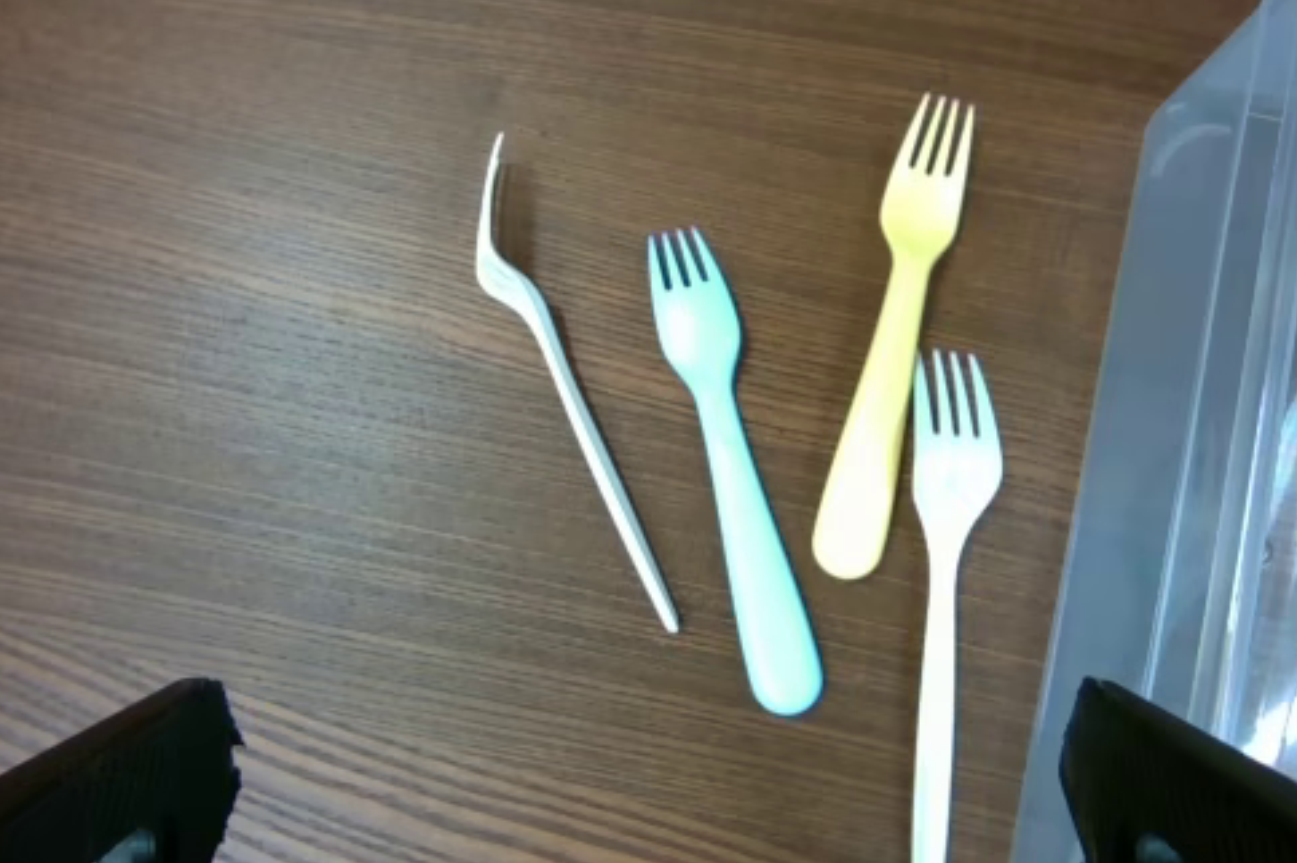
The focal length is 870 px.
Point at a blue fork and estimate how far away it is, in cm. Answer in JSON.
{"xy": [690, 290], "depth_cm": 27.6}
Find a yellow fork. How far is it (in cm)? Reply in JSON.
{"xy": [928, 180], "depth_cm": 28.7}
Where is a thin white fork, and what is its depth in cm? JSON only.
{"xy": [958, 443], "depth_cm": 26.6}
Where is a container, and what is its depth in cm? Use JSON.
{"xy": [1284, 577], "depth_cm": 26.9}
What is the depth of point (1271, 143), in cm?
19.8
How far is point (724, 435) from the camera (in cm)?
27.5
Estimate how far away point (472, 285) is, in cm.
28.9
